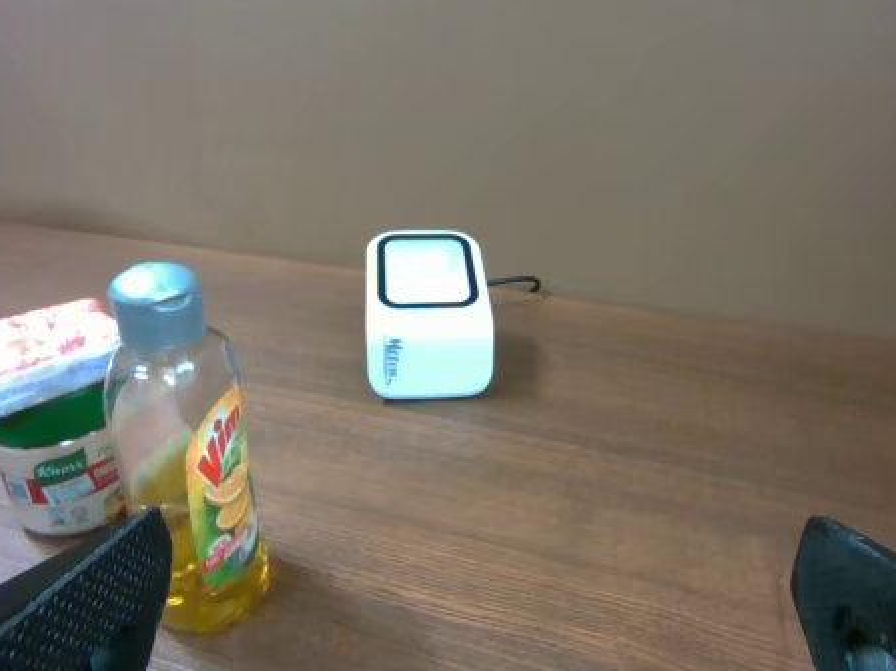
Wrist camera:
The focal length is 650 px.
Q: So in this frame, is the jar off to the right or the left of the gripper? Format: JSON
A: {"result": "left"}
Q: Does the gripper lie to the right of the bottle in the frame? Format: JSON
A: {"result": true}
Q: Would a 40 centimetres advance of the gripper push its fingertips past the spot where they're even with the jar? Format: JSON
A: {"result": true}
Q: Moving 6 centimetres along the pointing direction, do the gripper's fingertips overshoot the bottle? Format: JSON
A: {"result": false}
